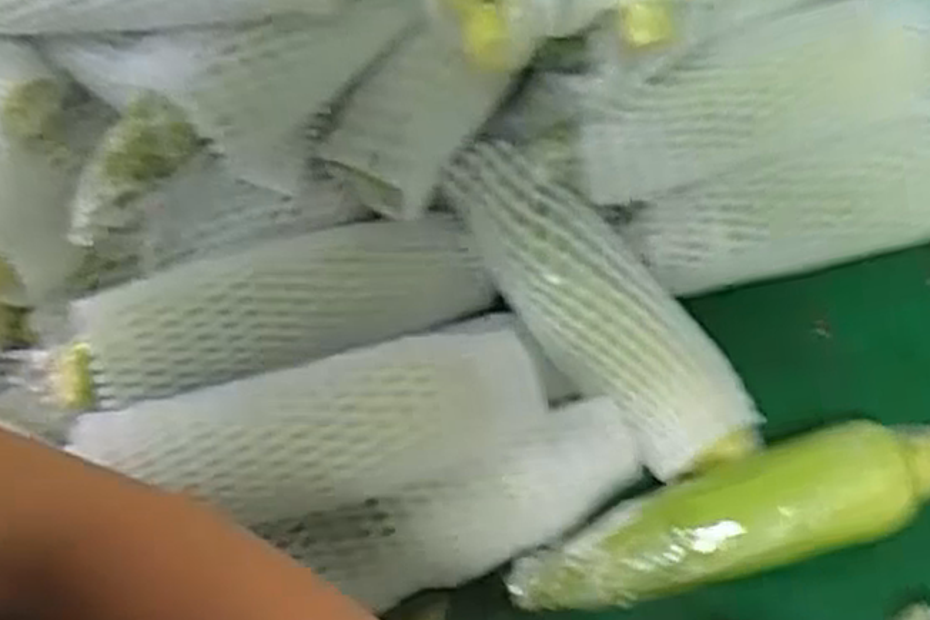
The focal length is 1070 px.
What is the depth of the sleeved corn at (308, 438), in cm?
50.2
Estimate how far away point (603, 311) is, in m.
0.537
